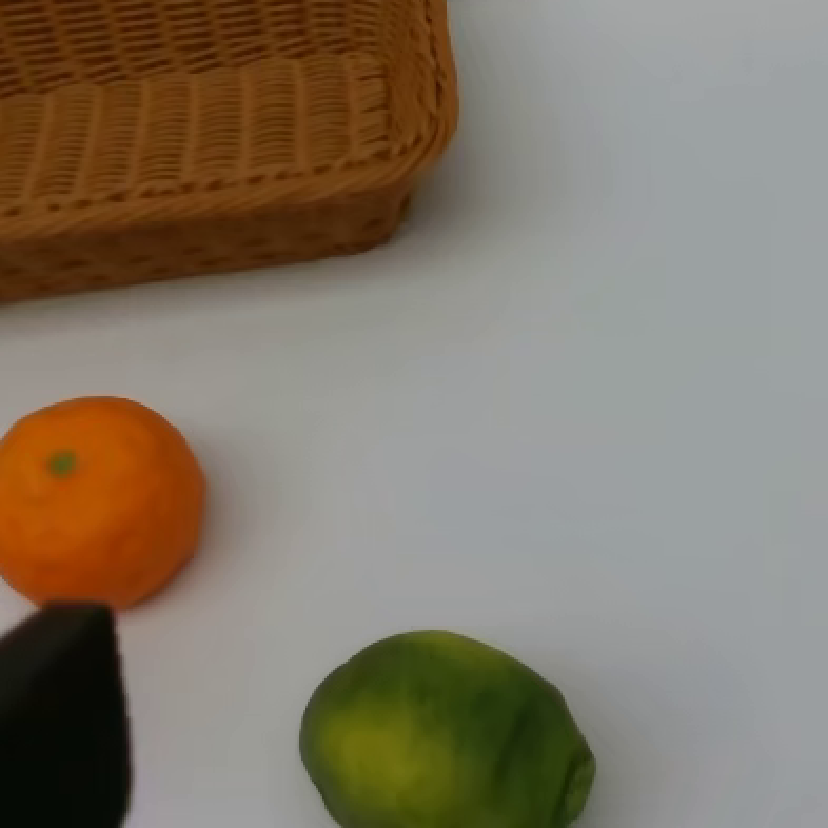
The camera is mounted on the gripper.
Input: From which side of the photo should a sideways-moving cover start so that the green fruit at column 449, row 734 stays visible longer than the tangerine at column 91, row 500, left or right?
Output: left
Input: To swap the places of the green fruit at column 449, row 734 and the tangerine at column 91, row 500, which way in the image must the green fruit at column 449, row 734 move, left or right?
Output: left
